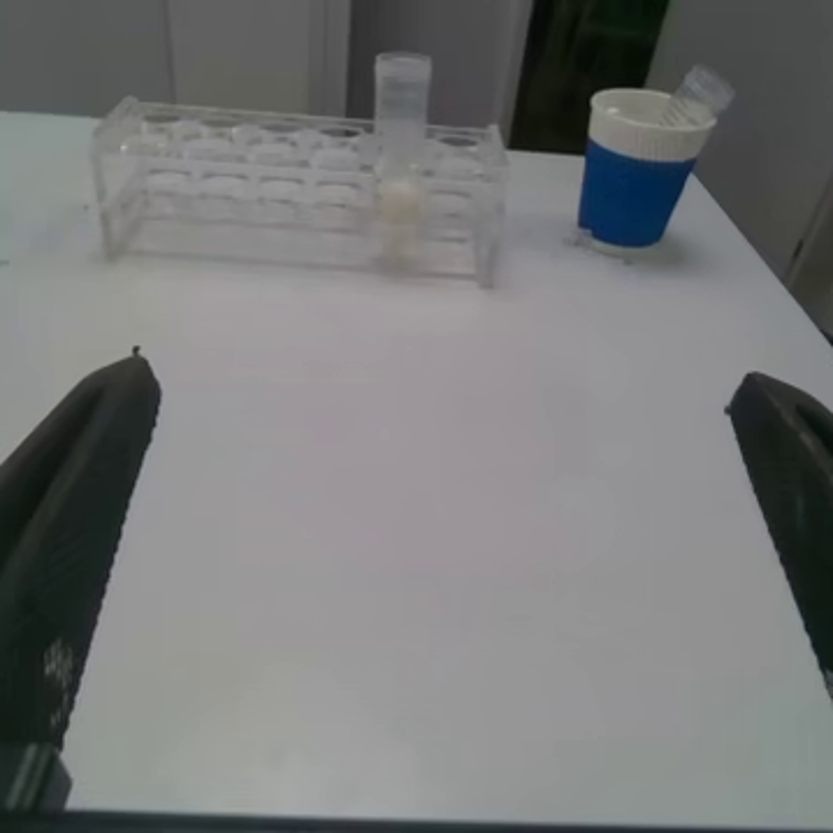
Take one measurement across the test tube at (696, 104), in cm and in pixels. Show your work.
True size ≈ 4.0 cm
Edges: (681, 127), (718, 74)
Apparent size = √((718 − 681)² + (127 − 74)²) = 65 px
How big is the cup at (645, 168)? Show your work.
True size ≈ 10.2 cm
Edges: (635, 247), (655, 91)
Apparent size = √((655 − 635)² + (247 − 91)²) = 157 px
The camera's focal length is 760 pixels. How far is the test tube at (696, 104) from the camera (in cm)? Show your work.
Distance = focal length × true size / apparent size = 760 × 4.0 / 65 = 46.8 cm
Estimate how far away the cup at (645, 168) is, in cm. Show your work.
Distance = focal length × true size / apparent size = 760 × 10.2 / 157 = 49.4 cm
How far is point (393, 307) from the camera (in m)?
0.434
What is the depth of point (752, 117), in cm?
142.5
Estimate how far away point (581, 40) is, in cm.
243.4
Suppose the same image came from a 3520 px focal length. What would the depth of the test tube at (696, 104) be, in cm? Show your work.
Distance = focal length × true size / apparent size = 3520 × 4.0 / 65 = 216.6 cm
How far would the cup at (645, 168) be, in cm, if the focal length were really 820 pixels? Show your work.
Distance = focal length × true size / apparent size = 820 × 10.2 / 157 = 53.3 cm
